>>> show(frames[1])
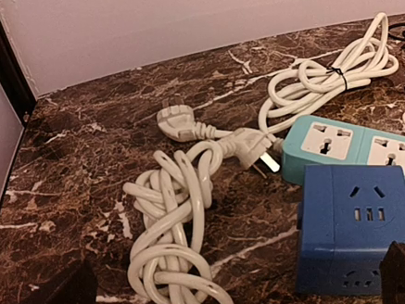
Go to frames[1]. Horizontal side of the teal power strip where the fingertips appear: left
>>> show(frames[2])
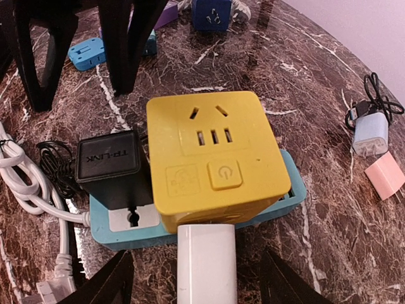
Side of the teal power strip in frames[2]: left.
